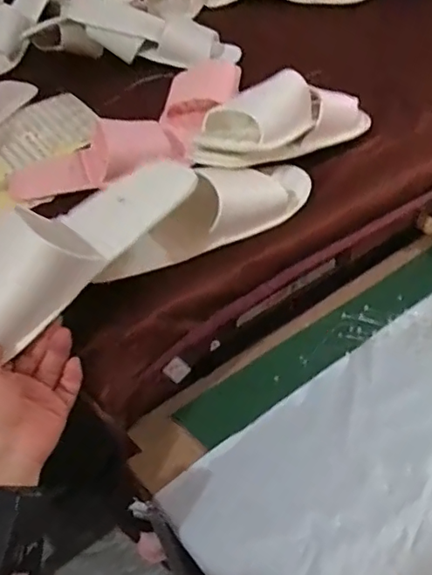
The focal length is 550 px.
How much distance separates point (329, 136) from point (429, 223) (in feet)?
0.560

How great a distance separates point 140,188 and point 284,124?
19.2 centimetres

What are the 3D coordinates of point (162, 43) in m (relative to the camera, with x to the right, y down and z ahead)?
(-0.078, -0.359, 0.925)

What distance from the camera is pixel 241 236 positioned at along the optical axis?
57.8 cm

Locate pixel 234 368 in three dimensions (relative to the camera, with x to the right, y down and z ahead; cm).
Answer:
(2.0, 8.9, 58.6)

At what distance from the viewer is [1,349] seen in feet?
1.427

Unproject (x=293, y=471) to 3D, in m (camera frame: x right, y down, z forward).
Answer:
(0.071, 0.167, 0.475)

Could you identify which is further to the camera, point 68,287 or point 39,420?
point 68,287

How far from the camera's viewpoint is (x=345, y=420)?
0.512 m

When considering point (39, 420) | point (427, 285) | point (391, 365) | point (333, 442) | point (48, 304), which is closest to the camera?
point (39, 420)

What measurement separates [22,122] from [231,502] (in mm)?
577

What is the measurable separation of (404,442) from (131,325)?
0.274 meters

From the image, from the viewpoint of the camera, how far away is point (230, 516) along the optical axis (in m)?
0.451

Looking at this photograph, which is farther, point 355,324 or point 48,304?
point 355,324

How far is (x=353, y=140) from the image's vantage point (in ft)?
2.325

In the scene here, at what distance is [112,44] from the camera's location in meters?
0.940

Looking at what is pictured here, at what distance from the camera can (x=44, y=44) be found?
983 millimetres

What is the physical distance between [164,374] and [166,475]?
0.097m

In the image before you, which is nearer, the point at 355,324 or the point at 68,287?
the point at 68,287

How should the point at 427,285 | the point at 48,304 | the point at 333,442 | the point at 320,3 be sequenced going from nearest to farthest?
the point at 48,304, the point at 333,442, the point at 427,285, the point at 320,3

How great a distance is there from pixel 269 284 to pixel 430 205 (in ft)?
0.858

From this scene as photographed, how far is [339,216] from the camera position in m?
0.598

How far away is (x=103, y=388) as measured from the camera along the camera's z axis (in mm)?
465
